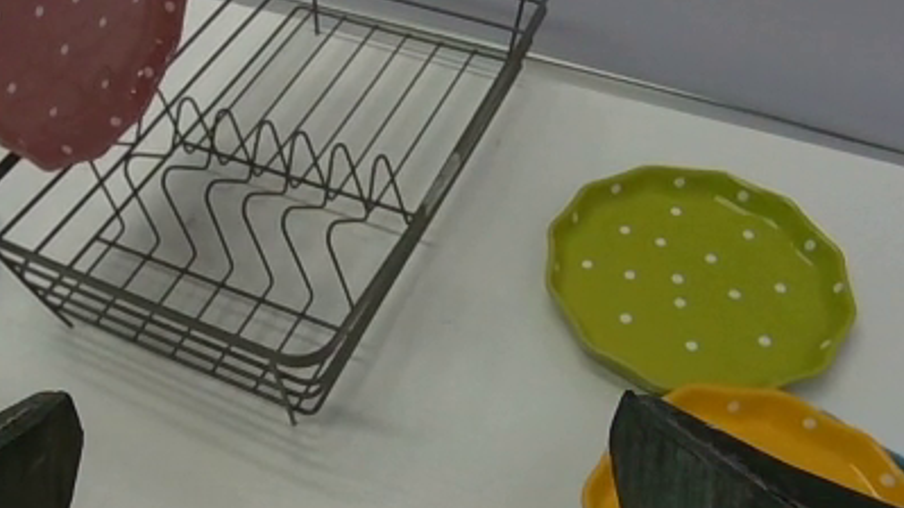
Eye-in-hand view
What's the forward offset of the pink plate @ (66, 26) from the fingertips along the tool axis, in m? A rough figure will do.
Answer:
0.37 metres along the approach axis.
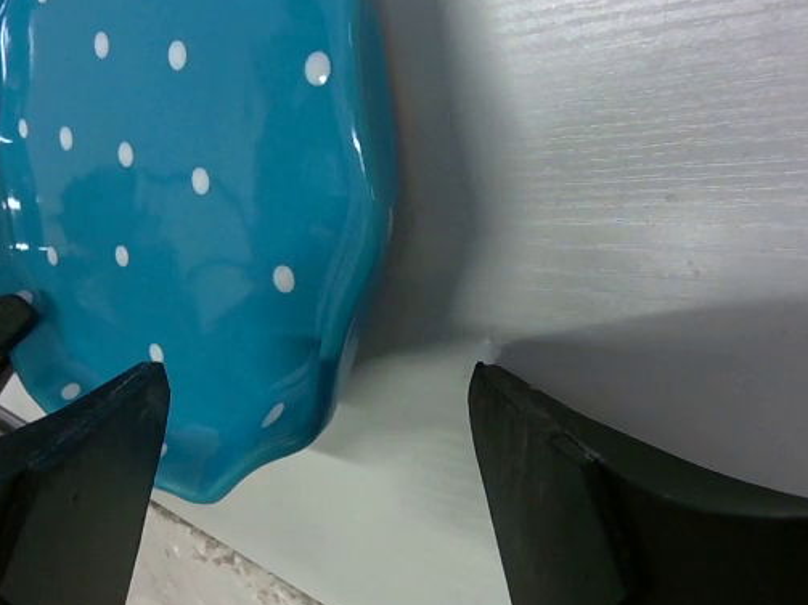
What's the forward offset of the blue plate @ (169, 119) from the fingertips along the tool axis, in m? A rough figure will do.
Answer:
0.07 metres along the approach axis.
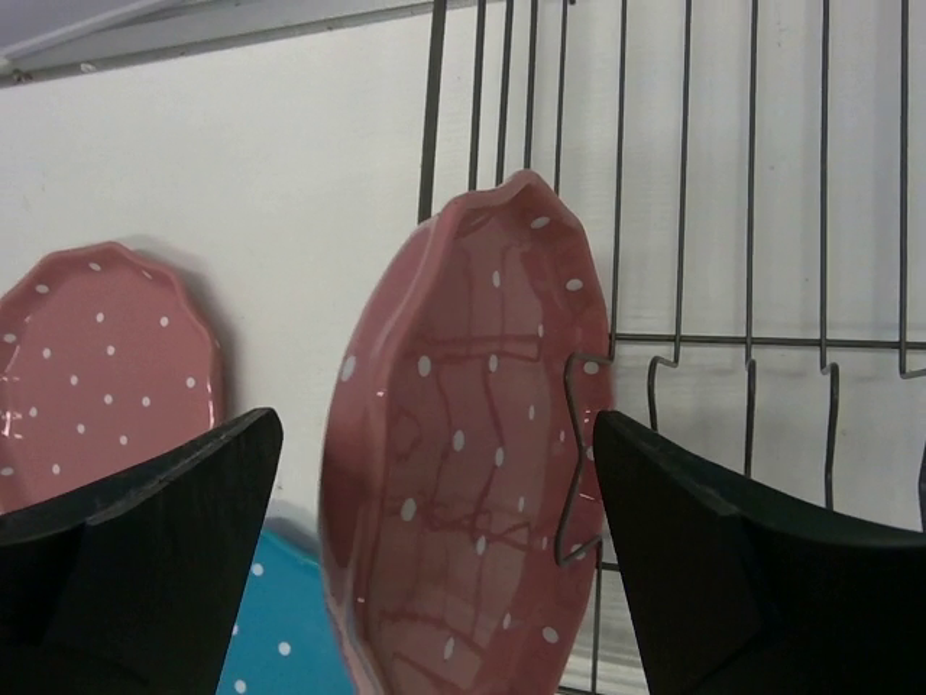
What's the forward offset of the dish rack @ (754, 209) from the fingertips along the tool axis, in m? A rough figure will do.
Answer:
0.15 metres along the approach axis.
